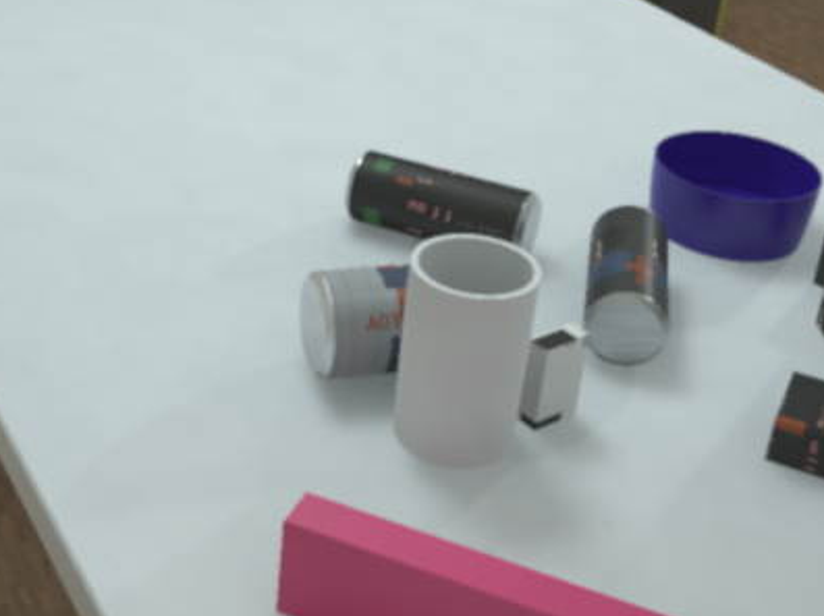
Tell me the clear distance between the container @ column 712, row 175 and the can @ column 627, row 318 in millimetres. 49
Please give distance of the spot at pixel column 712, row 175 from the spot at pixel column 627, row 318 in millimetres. 294
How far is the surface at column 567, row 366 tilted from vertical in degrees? 0
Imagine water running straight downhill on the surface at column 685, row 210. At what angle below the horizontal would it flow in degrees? 85
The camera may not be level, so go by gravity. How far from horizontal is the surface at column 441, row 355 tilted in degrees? 90
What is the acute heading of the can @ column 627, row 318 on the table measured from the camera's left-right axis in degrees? 82
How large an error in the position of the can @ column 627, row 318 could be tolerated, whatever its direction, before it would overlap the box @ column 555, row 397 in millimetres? 53
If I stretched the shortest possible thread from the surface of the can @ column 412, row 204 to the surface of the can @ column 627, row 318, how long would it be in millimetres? 38
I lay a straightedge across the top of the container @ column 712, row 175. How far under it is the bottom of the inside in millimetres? 44
